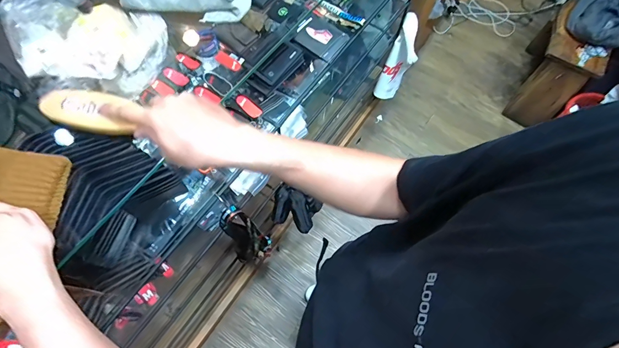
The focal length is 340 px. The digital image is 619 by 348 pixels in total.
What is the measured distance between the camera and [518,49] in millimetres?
2055

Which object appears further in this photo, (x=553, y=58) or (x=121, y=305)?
(x=553, y=58)

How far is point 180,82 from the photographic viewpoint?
32.64 inches

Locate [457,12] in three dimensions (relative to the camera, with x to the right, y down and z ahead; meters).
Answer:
(0.955, -1.049, 2.134)

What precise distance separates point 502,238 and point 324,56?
755mm

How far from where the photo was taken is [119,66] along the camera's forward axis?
0.410 meters

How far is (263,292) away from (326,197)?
1.196 metres

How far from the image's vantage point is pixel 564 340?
0.519 ft

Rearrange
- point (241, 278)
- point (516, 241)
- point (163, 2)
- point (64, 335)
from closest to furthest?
point (516, 241) < point (64, 335) < point (163, 2) < point (241, 278)

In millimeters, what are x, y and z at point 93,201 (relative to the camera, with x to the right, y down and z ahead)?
(-401, 50, 627)

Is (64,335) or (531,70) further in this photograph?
(531,70)

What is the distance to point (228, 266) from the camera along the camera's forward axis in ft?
4.448

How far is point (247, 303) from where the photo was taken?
145.9 centimetres

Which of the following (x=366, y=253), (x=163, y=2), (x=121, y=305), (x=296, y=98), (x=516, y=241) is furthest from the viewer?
(x=296, y=98)

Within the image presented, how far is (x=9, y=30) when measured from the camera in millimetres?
374

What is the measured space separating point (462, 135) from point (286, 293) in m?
1.290

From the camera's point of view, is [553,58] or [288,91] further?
[553,58]

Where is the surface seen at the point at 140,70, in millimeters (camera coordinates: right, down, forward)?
(-235, -145, 463)

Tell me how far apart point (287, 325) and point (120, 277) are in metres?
0.910

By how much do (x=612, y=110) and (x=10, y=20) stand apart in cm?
56.8

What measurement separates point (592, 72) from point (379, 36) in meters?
0.953

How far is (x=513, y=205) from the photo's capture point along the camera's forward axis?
0.236m

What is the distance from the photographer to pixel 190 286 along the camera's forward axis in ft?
4.491
